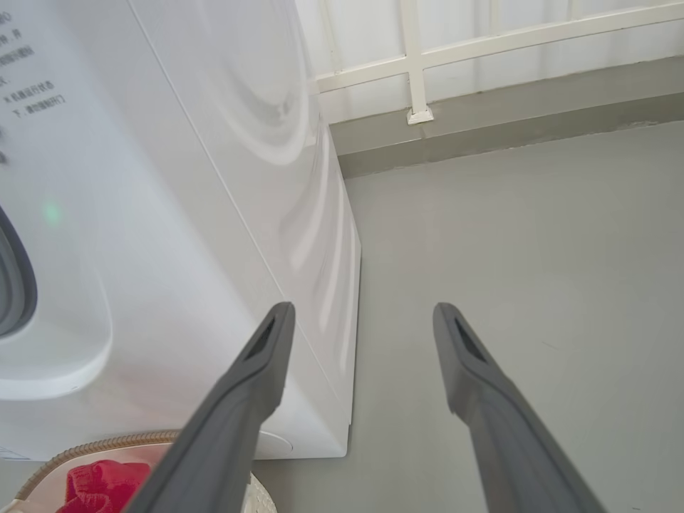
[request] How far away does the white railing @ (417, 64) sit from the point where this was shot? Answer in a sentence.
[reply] I'd say 850 millimeters.
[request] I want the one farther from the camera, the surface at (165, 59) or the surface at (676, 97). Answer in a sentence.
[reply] The surface at (676, 97) is the farther one.
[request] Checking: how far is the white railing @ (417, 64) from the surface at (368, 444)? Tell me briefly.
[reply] roughly 838 millimeters
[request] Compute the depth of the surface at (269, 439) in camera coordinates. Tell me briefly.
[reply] Looks like 394 millimeters.
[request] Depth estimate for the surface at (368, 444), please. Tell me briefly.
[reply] Close to 448 millimeters.
